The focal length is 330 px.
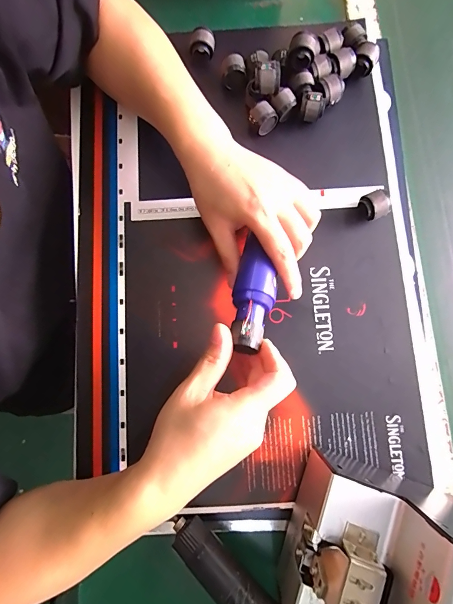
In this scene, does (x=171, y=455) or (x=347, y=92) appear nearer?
(x=171, y=455)

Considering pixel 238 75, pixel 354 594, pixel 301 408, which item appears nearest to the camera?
pixel 354 594

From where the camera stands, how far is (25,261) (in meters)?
0.379

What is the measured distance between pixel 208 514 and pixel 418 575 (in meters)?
0.184

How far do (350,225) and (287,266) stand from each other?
131 mm

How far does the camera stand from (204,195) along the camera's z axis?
30.5 cm

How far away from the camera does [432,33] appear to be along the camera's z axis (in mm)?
420

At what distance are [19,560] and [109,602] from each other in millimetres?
130

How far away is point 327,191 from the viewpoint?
0.376m

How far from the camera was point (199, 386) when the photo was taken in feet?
0.861

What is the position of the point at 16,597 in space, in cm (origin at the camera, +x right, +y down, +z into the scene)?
(-17.1, 24.1, 26.8)

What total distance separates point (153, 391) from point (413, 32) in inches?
21.75

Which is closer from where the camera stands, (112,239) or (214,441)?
(214,441)

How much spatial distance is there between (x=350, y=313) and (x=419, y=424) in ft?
0.427

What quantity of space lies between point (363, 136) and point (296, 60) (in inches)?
4.51

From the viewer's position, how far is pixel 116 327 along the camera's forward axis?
0.359 metres

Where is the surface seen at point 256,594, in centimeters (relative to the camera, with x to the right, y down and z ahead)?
(2.6, 25.7, 28.8)

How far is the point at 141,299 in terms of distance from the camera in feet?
1.199

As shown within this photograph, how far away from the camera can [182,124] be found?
302 millimetres

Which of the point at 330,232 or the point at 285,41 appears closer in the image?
the point at 330,232

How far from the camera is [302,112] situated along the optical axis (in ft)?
1.237

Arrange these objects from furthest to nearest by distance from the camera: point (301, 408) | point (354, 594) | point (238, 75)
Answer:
point (238, 75) > point (301, 408) > point (354, 594)

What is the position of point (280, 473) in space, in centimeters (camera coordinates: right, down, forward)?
(5.5, 17.5, 33.4)
